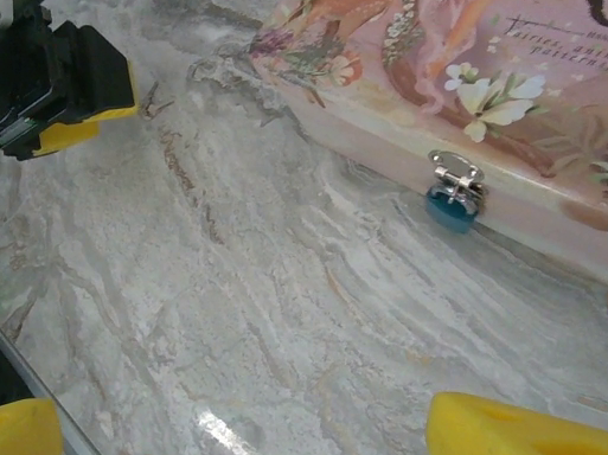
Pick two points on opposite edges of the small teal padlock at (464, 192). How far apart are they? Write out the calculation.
Actual size ≈ 2.4 cm
Endpoints: (430, 190), (484, 194)
Size in the image = √((484 - 430)² + (194 - 190)²) = 54 px
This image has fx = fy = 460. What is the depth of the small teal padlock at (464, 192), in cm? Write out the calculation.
Depth = focal length · actual size / size in the image = 460 · 2.4 / 54 = 20.4 cm
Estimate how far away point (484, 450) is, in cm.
7.4
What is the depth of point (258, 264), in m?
0.299
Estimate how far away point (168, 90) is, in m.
0.387
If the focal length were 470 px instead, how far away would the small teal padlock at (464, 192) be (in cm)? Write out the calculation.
Depth = focal length · actual size / size in the image = 470 · 2.4 / 54 = 20.9 cm
